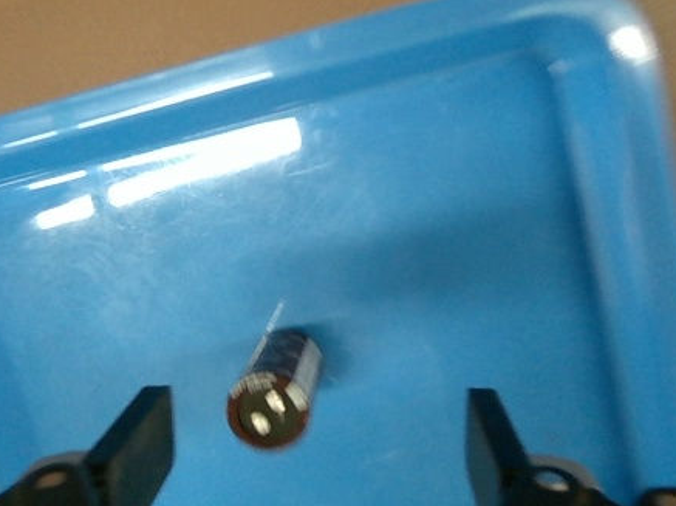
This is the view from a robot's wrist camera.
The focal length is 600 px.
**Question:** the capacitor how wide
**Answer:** 2.7 cm

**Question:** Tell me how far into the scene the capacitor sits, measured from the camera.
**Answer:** 20.7 cm

